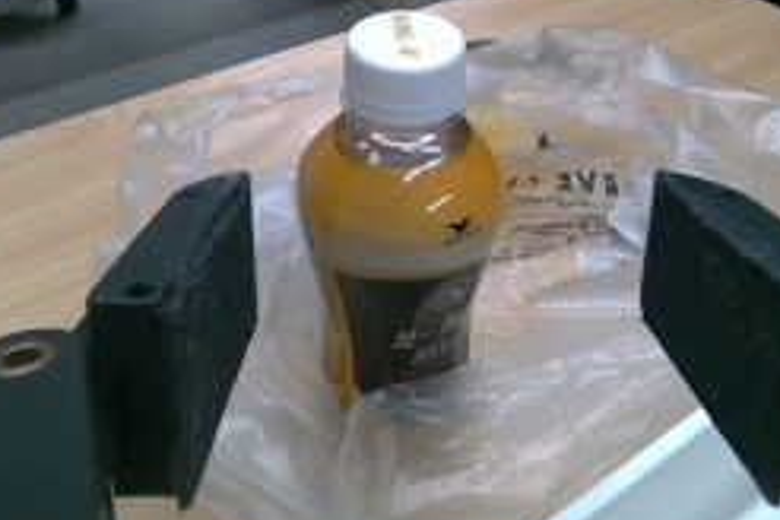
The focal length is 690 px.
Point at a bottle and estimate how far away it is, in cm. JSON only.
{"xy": [404, 229], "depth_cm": 17.3}
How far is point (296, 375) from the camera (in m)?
0.20
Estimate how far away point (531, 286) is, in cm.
31.4
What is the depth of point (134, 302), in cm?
6.7
